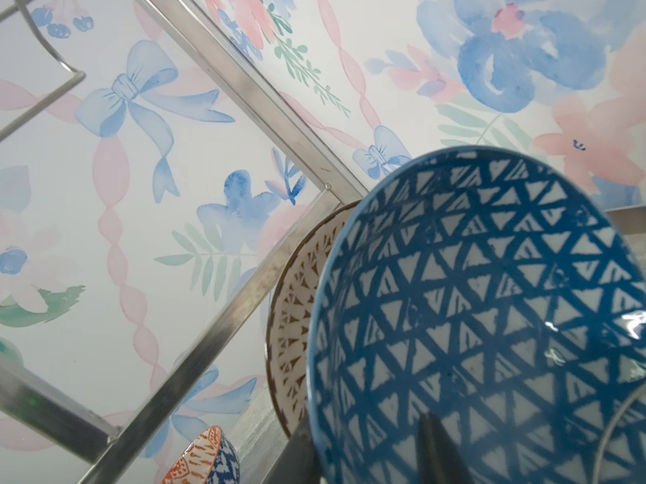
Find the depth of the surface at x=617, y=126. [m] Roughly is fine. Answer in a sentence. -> I'd estimate 0.20 m.
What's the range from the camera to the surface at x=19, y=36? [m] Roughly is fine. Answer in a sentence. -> The camera is 0.50 m from the surface at x=19, y=36.
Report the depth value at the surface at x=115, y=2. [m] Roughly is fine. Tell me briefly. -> 0.53 m from the camera.
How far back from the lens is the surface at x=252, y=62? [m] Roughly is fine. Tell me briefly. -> Depth: 0.54 m.
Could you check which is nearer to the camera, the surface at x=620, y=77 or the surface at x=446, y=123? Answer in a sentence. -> The surface at x=620, y=77 is closer to the camera.
